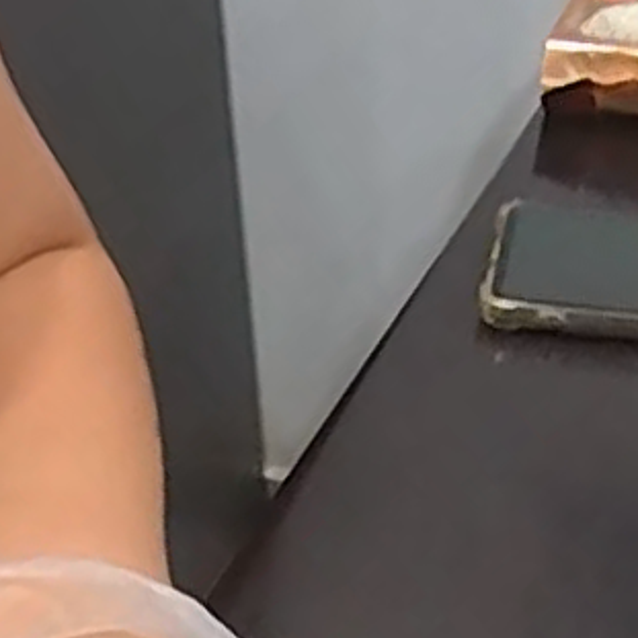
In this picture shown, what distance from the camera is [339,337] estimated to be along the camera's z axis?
1133 mm

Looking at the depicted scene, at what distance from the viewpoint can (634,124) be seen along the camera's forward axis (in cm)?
56.0

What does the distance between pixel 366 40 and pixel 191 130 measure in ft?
0.561

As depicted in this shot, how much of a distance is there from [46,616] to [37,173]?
17.7cm

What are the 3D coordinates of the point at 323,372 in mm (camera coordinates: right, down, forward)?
(5, 52, 1143)

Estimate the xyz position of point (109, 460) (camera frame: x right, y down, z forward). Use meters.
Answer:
(-0.052, 0.036, 0.303)

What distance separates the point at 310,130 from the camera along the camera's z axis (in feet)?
3.576

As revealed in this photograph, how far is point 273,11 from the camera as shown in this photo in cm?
106.9

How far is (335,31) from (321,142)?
0.096 m

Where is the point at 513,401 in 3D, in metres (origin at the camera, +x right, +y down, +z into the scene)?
(0.069, 0.029, 0.414)

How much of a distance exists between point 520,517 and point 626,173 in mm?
231

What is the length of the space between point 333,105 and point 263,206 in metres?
0.117

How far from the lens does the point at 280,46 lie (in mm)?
1074

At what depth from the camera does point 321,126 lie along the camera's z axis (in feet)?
3.568

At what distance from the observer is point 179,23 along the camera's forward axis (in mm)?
962

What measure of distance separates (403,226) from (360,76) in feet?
0.438

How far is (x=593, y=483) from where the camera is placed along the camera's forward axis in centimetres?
38.6

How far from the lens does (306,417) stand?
114.7cm
